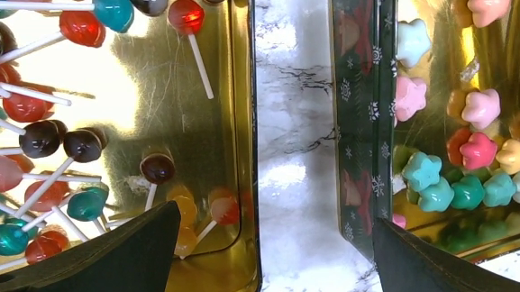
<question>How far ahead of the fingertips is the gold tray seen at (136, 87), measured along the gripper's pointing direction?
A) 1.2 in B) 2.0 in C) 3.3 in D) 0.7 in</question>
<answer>B) 2.0 in</answer>
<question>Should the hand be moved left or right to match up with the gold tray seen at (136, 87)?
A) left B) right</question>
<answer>A) left</answer>
